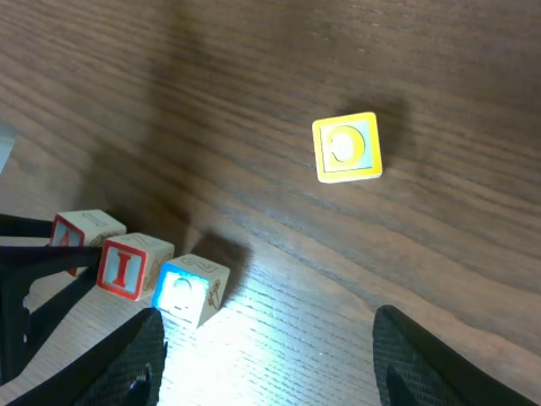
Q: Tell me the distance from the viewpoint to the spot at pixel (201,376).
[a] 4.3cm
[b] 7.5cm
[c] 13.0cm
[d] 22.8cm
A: d
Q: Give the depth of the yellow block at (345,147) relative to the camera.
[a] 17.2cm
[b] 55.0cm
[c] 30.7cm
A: a
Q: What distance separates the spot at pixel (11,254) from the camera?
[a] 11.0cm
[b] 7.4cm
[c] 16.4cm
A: c
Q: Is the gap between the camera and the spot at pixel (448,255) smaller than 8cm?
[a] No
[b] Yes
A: a
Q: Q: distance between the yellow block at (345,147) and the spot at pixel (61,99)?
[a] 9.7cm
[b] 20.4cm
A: b
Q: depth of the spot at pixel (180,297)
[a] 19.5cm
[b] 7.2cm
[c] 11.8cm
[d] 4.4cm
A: a
